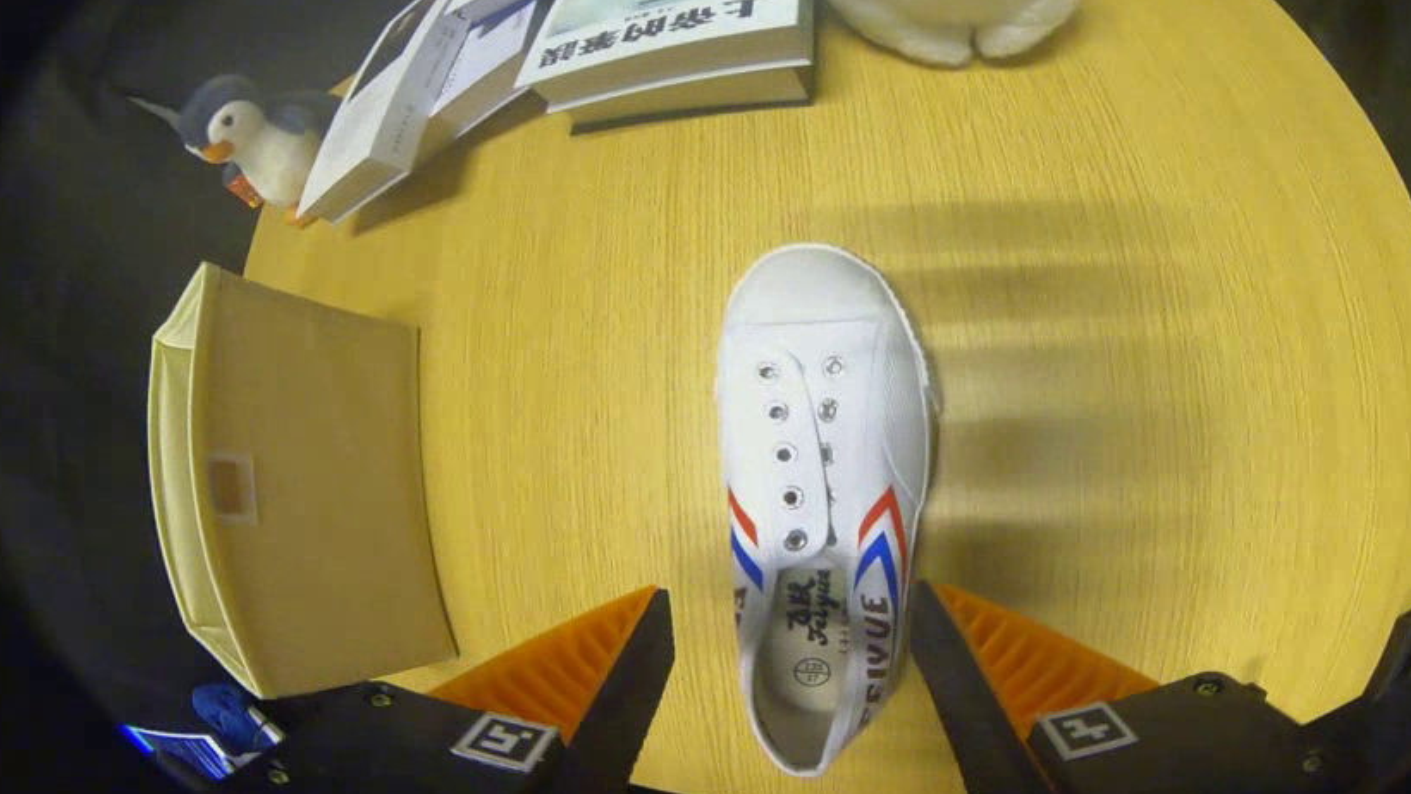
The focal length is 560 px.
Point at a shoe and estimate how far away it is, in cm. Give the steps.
Location: (821, 360)
Endpoints: (730, 516), (923, 501)
Apparent span = √((923 − 730)² + (516 − 501)²) = 194 px
True span ≈ 7.5 cm
Distance = focal length × true span ÷ apparent span = 560 × 7.5 ÷ 194 = 21.6 cm
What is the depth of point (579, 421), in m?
0.303
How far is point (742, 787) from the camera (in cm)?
24.8
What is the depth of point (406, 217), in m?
0.378
